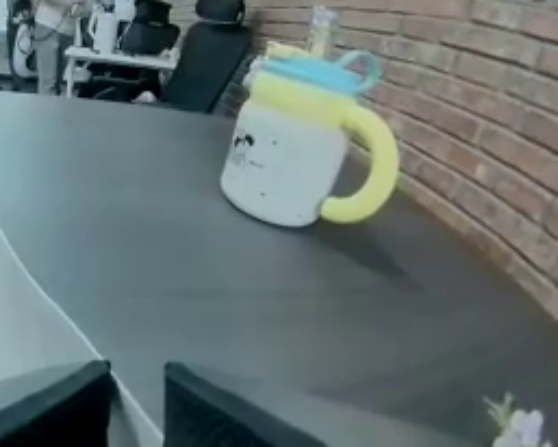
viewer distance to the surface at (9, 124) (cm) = 34.7
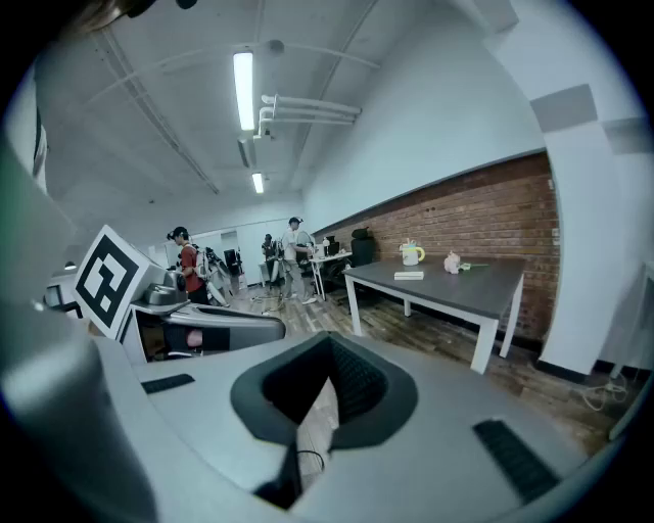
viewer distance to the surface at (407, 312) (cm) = 168.8
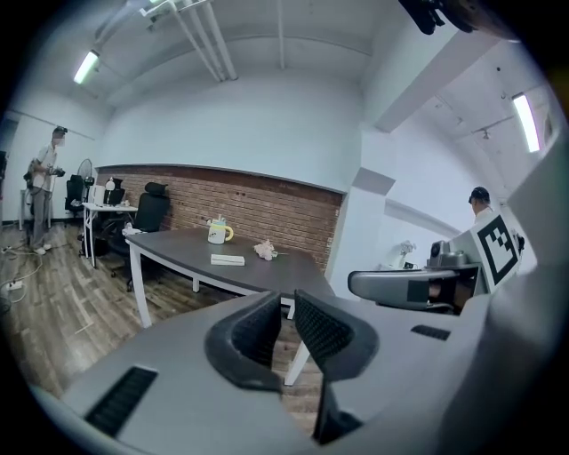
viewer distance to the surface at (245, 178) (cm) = 140.2
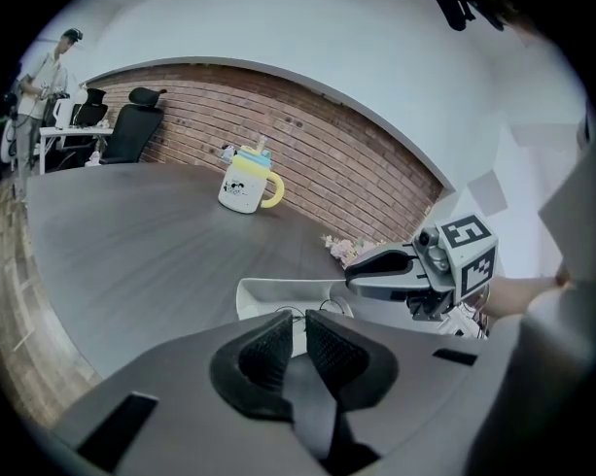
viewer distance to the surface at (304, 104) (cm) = 68.4
